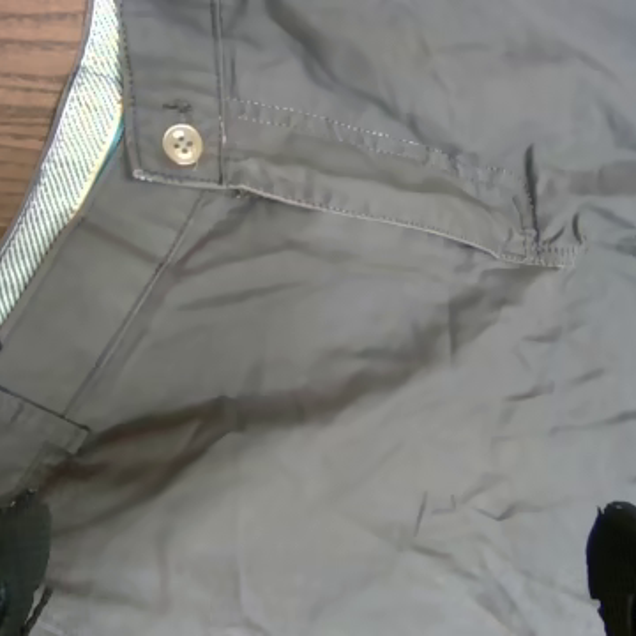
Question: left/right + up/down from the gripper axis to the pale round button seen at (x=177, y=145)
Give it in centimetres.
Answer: 6 cm to the left; 3 cm up

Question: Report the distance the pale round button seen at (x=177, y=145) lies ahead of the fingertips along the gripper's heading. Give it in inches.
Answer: around 7 in

